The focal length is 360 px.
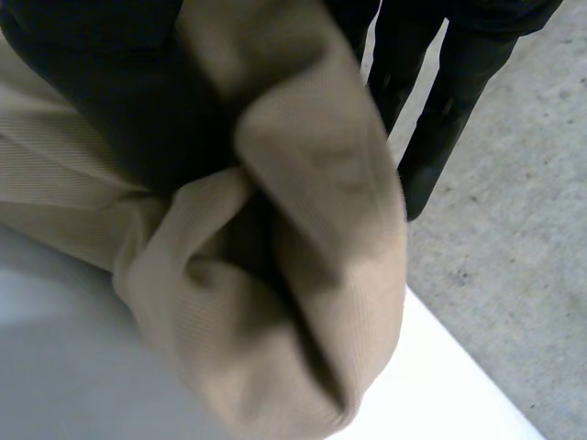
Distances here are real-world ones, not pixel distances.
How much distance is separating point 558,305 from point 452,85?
52.4cm

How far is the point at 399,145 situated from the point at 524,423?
0.432m

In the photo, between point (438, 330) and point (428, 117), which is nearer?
point (428, 117)

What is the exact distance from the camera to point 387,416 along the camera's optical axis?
0.698 feet

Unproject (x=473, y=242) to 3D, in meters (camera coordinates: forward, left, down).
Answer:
(0.547, -0.279, 0.039)

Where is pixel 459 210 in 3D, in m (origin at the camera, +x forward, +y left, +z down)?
(0.559, -0.263, -0.010)

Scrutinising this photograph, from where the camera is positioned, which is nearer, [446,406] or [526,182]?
[446,406]

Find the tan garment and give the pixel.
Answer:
[312, 230]

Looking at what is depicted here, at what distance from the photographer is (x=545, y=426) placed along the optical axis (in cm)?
49.0

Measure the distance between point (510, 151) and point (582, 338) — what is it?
0.898 feet

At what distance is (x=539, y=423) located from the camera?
1.618ft

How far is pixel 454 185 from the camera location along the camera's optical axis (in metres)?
0.565

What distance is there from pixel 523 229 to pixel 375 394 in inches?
16.61

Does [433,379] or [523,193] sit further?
[523,193]

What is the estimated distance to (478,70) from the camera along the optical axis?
105 mm

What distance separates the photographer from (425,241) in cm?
57.8

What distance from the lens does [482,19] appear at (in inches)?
3.61

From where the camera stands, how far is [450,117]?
11.6 centimetres
